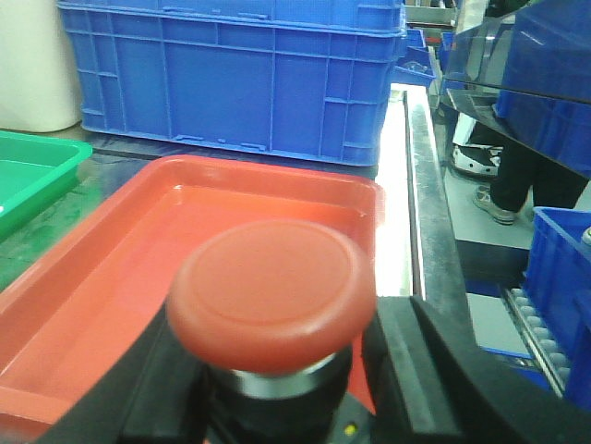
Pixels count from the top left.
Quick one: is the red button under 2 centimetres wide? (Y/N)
N
